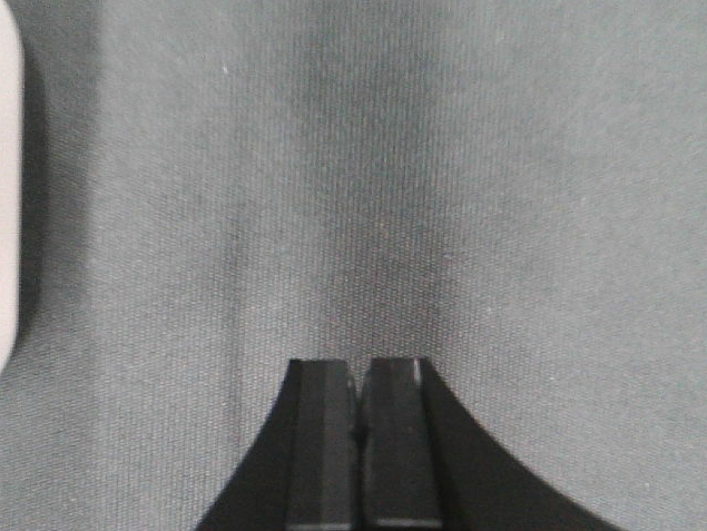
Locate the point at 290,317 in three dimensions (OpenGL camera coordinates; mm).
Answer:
(-28, -23, -248)

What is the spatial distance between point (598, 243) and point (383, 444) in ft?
0.641

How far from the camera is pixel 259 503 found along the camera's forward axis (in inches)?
2.84

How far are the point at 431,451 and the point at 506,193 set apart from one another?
0.594 feet

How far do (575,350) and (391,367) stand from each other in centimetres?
17.3

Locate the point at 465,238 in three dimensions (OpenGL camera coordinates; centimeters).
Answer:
(5.1, 1.2, -24.7)

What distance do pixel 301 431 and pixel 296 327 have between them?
0.527ft

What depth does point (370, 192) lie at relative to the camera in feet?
0.808

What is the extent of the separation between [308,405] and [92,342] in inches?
7.06

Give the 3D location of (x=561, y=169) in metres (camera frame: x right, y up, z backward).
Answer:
(0.093, 0.043, -0.246)

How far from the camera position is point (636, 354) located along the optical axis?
0.822 ft

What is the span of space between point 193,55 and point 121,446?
6.58 inches

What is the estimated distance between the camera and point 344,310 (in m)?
0.248

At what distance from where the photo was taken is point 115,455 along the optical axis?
0.736 feet

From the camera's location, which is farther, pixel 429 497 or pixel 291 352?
pixel 291 352

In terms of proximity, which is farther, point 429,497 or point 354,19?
point 354,19

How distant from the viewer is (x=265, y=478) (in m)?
0.078

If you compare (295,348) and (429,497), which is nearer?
(429,497)

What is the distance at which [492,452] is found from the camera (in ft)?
0.264

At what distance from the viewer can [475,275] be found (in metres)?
0.248

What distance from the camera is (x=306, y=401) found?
0.097 metres
